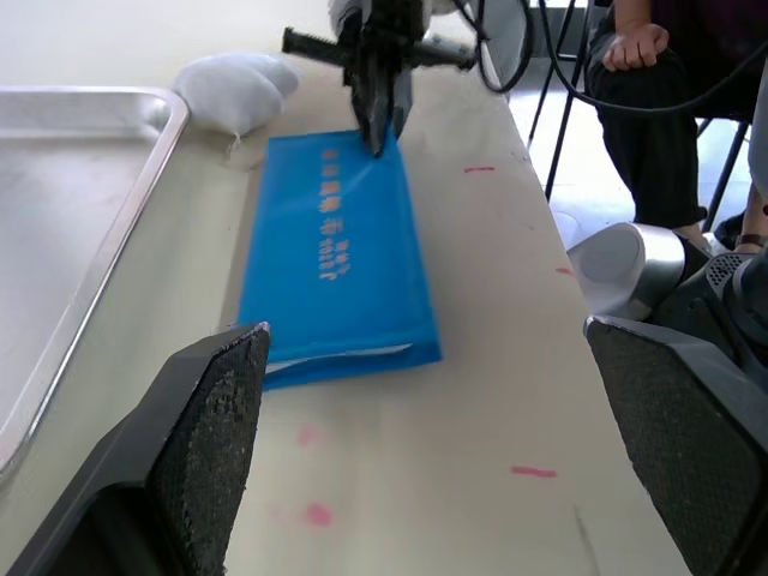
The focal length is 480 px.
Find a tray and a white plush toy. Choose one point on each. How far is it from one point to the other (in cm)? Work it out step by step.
Tray: pixel (84, 150), depth ≈ 31.9 cm
White plush toy: pixel (235, 90), depth ≈ 30.8 cm
Offset across the image ≈ 11.3 cm
Depth offset = 31.9 − 30.8 = 1.1 cm
Total distance = √(offset across the image² + depth offset²) = √(11.3² + 1.1²) = 11.4 cm
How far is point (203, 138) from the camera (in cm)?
32.3
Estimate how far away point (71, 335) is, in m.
0.203
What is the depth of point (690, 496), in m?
0.069
